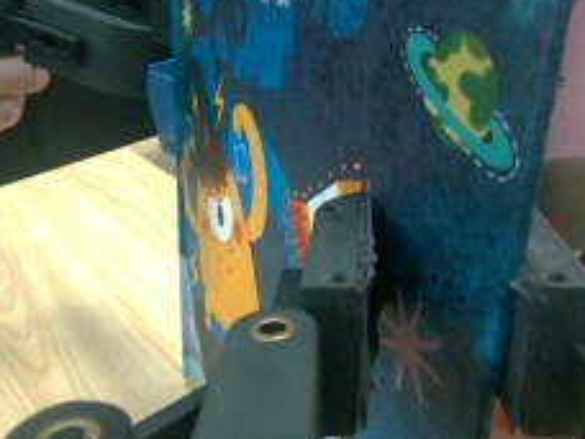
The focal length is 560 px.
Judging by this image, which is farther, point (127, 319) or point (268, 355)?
point (127, 319)

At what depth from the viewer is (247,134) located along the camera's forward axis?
6.73 inches

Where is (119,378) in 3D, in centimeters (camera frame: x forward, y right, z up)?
(32.8, -9.4, -8.8)

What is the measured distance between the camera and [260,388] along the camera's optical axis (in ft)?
0.195

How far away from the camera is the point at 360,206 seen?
3.77 inches

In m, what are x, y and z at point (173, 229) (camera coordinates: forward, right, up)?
(0.465, -0.093, -0.008)

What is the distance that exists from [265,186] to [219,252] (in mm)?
60

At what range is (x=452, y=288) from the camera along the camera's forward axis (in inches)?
3.20

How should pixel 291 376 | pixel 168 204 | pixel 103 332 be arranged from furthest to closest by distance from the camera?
1. pixel 168 204
2. pixel 103 332
3. pixel 291 376

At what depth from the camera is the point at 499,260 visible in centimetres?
7.2

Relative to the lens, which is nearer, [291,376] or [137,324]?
[291,376]

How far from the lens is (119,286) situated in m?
0.406

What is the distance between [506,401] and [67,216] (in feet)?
1.597

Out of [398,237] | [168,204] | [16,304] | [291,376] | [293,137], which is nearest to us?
[291,376]

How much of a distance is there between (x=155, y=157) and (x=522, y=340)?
56.2 cm

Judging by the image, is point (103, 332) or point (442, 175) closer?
point (442, 175)

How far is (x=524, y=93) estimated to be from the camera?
63 millimetres

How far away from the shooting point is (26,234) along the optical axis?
0.489 meters

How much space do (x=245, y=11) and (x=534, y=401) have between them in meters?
0.129

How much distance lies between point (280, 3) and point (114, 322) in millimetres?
292

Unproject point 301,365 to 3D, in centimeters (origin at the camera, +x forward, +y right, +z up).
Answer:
(6.3, 0.1, -1.6)

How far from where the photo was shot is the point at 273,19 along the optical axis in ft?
0.442
